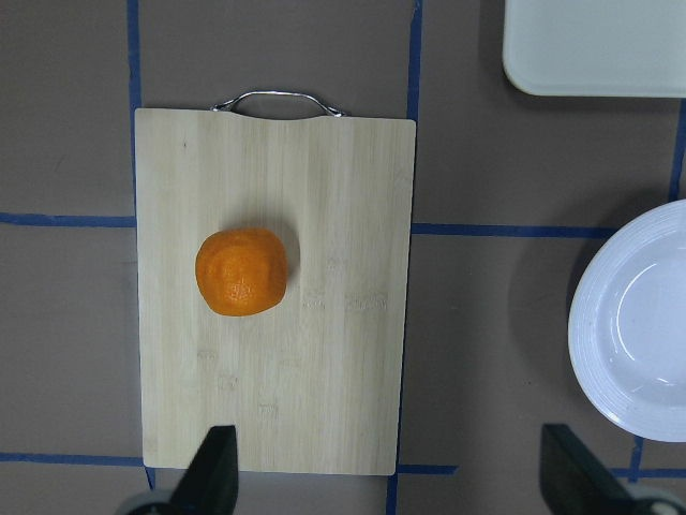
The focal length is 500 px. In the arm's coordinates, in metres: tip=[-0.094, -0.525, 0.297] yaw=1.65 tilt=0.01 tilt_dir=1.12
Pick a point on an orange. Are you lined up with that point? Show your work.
Orange: at (241, 270)
Going straight down, the gripper lands at: (358, 283)
Error right in the picture: about -0.090 m
Error up in the picture: about 0.024 m
Picture right, in the arm's axes = (cos(yaw), sin(yaw)) = (cos(1.65), sin(1.65)) = (-0.079, 0.997)
Picture up, in the arm's axes = (-sin(yaw), cos(yaw)) = (-0.997, -0.079)
Move = error right * picture right + error up * picture up = -0.090 * (-0.079, 0.997) + 0.024 * (-0.997, -0.079) = (-0.017, -0.092) m
Goal = tip + move = (-0.094, -0.525) + (-0.017, -0.092) = (-0.111, -0.617) m
Distance to move = sqrt((-0.017)^2 + (-0.092)^2) = 0.094 m
Lined up (within 0.02 m)? 0.094 >= 0.02, so no
